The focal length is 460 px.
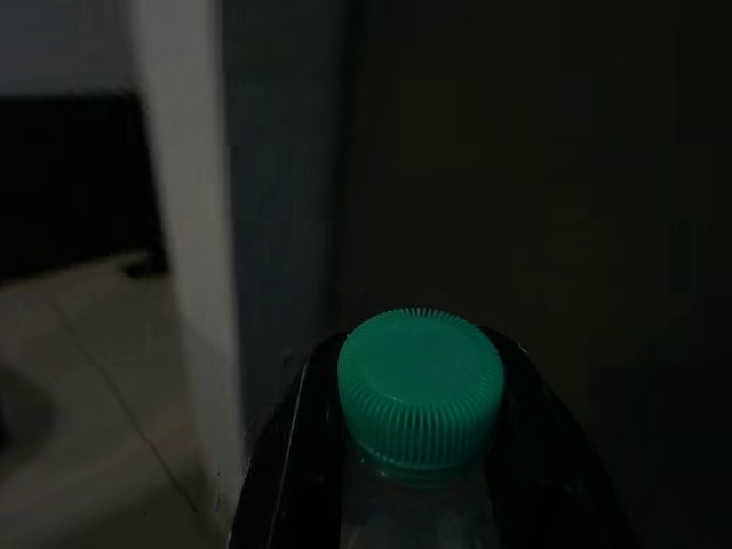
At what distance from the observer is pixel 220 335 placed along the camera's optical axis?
55.6 centimetres

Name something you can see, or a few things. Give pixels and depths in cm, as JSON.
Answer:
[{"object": "green cap", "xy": [420, 395], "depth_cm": 7.0}, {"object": "bottle", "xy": [420, 427], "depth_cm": 6.7}]

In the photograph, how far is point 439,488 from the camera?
0.247 ft

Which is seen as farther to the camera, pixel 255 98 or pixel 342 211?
pixel 342 211

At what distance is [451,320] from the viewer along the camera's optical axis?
85 mm

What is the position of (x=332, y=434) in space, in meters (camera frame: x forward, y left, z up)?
(0.074, 0.006, -0.026)

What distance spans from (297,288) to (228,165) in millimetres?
189

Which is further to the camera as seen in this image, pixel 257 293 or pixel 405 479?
pixel 257 293

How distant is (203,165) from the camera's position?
446 mm

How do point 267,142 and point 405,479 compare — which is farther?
point 267,142

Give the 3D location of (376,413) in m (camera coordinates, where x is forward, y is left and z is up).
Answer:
(0.069, -0.002, -0.021)

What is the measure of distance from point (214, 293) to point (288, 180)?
0.162 m

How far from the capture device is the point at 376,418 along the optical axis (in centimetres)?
6.9

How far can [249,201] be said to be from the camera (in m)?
0.453

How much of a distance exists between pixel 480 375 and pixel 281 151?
0.411 m

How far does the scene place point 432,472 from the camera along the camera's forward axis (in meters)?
0.070

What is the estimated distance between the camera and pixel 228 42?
14.44 inches

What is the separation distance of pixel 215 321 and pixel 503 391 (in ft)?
1.706
